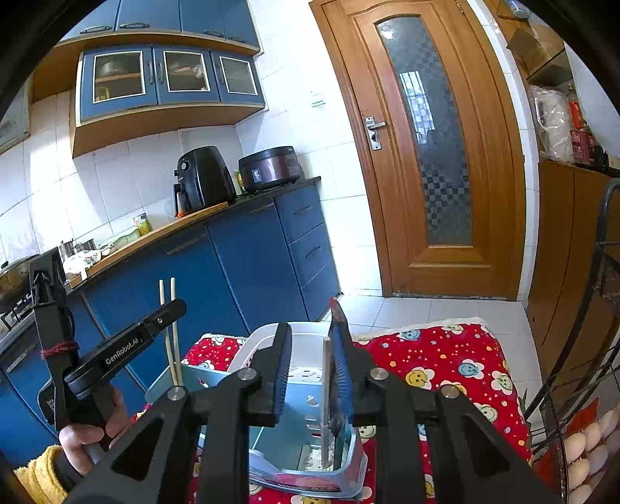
Estimate how far from the lens pixel (321,190) is. Measure in cm.

134 cm

Compute the depth of pixel (276,104) in camera coordinates. Measure in cm.

118 cm

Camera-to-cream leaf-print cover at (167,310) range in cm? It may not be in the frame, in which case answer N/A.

N/A

